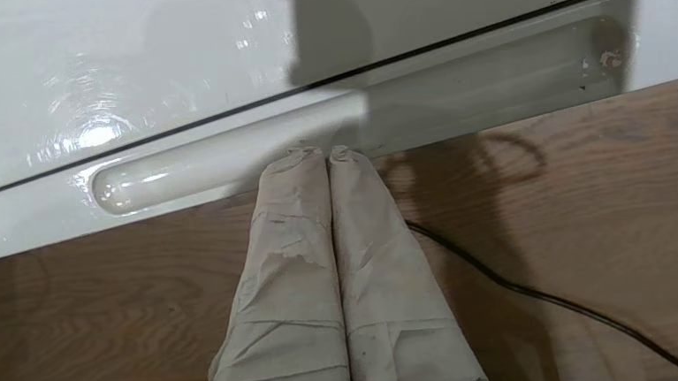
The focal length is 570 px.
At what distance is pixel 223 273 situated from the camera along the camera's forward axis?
32.20 inches

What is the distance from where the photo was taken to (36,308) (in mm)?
926

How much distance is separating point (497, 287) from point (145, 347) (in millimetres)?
558

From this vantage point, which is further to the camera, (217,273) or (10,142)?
(217,273)

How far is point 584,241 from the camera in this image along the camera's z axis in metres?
0.693

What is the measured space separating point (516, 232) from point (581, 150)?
0.390 feet

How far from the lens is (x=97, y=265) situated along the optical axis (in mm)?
863

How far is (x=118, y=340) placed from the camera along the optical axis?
910 millimetres

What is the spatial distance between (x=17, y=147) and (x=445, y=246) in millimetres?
568

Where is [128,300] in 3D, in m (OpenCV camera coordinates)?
(-0.337, 0.175, 0.874)

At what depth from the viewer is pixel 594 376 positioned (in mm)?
742

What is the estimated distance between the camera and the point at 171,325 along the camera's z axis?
0.875m

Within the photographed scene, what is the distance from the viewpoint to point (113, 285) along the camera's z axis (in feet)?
2.859

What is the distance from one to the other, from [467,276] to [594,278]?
0.144 meters

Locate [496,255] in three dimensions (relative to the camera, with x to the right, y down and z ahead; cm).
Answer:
(19.0, 8.0, 71.9)

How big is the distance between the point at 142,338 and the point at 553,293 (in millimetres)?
617

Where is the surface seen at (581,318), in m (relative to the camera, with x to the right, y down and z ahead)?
(0.292, 0.157, 0.722)

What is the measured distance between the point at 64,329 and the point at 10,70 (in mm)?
826

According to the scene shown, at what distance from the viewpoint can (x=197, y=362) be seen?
0.887m
